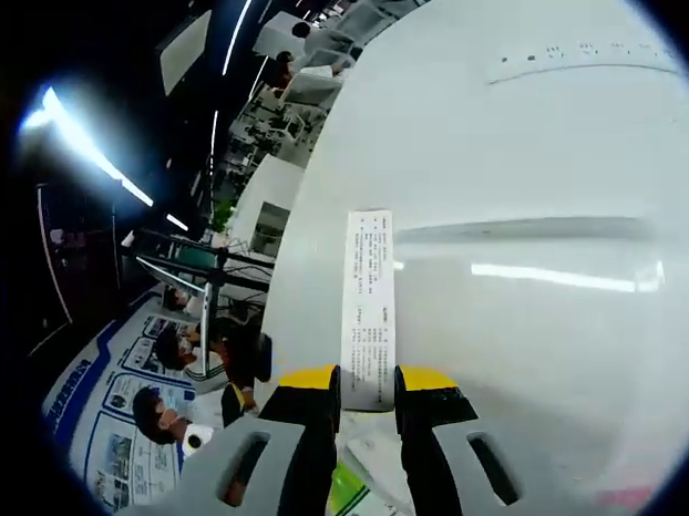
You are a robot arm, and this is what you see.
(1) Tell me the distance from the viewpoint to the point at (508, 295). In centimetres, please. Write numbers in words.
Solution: twelve centimetres
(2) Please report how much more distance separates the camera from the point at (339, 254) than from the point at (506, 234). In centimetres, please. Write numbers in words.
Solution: eighteen centimetres
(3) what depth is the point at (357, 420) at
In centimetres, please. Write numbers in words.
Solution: twenty centimetres
